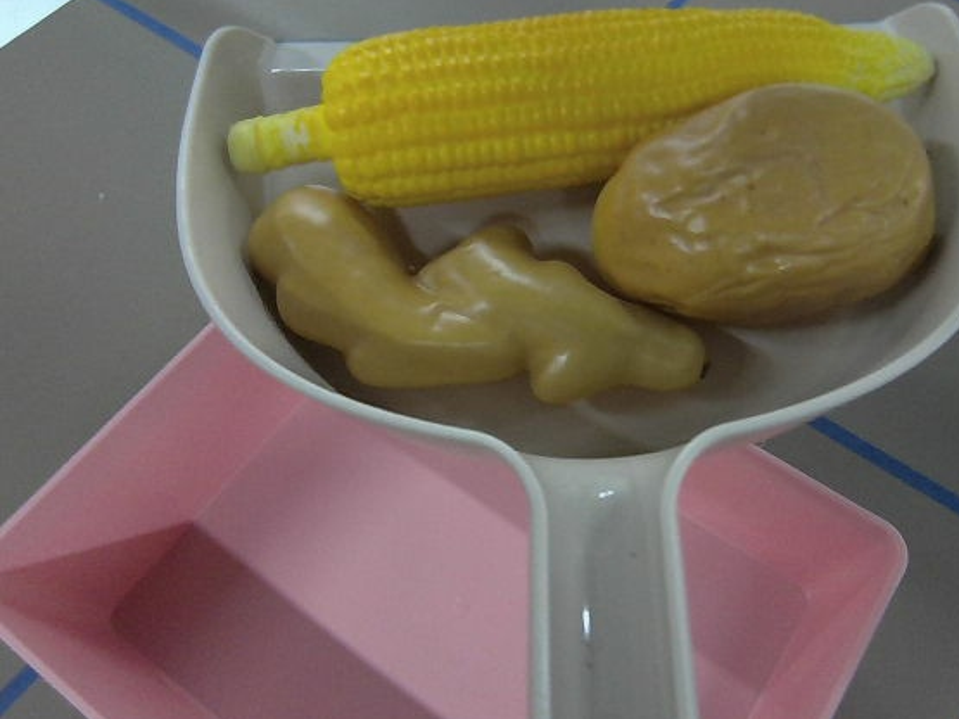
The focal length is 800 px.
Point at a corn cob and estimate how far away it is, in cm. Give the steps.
Location: (427, 114)
Edges: (229, 138), (929, 57)
Size in the image = √((929 - 229)² + (138 - 57)²) = 705 px
Actual size ≈ 18.7 cm
Distance = focal length · actual size / size in the image = 800 · 18.7 / 705 = 21.2 cm
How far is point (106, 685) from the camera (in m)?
0.34
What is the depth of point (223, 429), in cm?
42.7
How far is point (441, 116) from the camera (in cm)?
20.2
